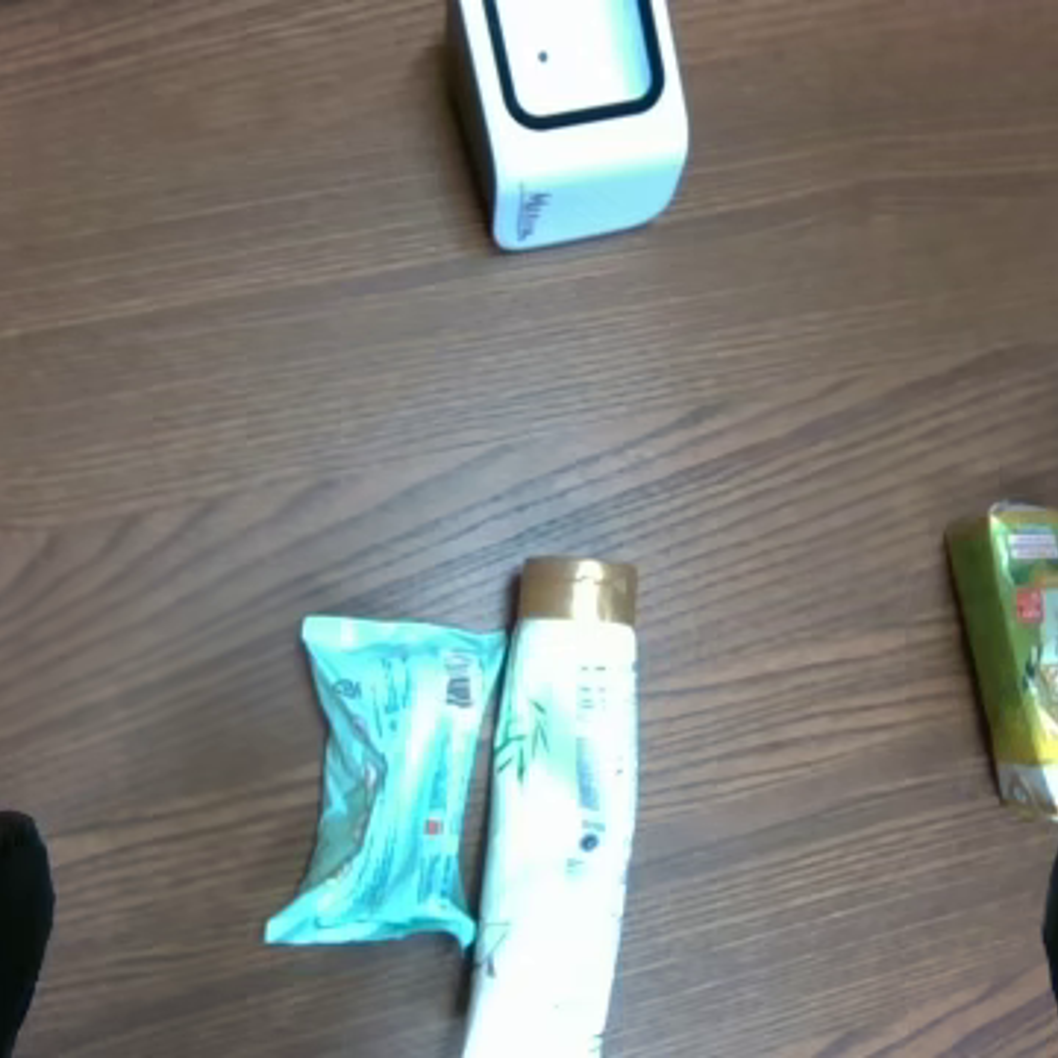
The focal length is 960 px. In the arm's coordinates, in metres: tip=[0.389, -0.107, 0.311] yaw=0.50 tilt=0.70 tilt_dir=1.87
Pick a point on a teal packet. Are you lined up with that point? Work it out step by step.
Teal packet: pixel (401, 674)
Where the gripper would land, going straight down: (409, 779)
Error right in the picture ≈ -0.005 m
Error up in the picture ≈ 0.040 m
Picture right, in the arm's axes = (cos(yaw), sin(yaw)) = (cos(0.50), sin(0.50)) = (0.878, 0.479)
Picture up, in the arm's axes = (-sin(yaw), cos(yaw)) = (-0.479, 0.878)
Move = error right · picture right + error up · picture up = -0.005 · (0.878, 0.479) + 0.040 · (-0.479, 0.878) = (-0.024, 0.033) m
New position = tip + move = (0.389, -0.107) + (-0.024, 0.033) = (0.365, -0.074) m
Distance to move = √((-0.024)² + 0.033²) = 0.041 m
Lined up (within 0.02 m)? 0.041 ≥ 0.02, so no
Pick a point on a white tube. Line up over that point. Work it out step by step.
White tube: pixel (565, 724)
Where the gripper would land, going straight down: (409, 779)
Error right in the picture ≈ 0.059 m
Error up in the picture ≈ 0.022 m
Picture right, in the arm's axes = (cos(yaw), sin(yaw)) = (cos(0.50), sin(0.50)) = (0.878, 0.479)
Picture up, in the arm's axes = (-sin(yaw), cos(yaw)) = (-0.479, 0.878)
Move = error right · picture right + error up · picture up = 0.059 · (0.878, 0.479) + 0.022 · (-0.479, 0.878) = (0.041, 0.048) m
New position = tip + move = (0.389, -0.107) + (0.041, 0.048) = (0.430, -0.059) m
Distance to move = √(0.041² + 0.048²) = 0.063 m
Already lined up (within 0.02 m)? 0.063 ≥ 0.02, so no
